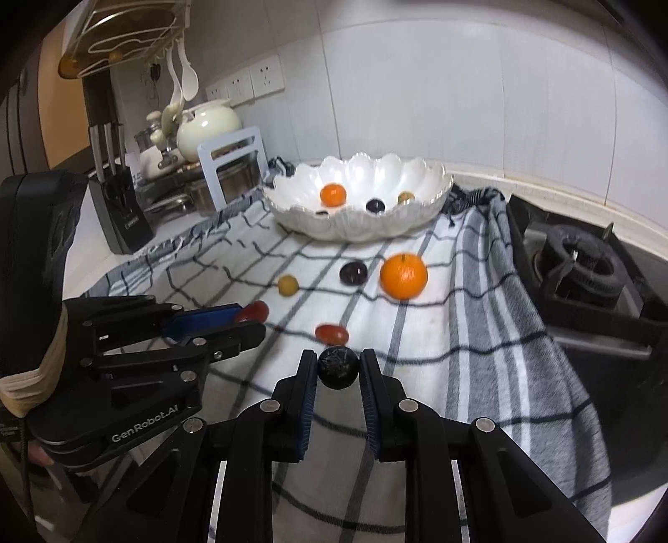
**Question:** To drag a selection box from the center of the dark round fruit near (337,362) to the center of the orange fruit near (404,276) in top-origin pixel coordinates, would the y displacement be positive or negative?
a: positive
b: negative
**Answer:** b

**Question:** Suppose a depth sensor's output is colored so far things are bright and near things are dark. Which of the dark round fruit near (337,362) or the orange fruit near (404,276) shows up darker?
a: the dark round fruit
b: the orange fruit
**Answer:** a

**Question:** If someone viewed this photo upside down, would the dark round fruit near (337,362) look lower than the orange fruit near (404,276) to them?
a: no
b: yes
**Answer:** a

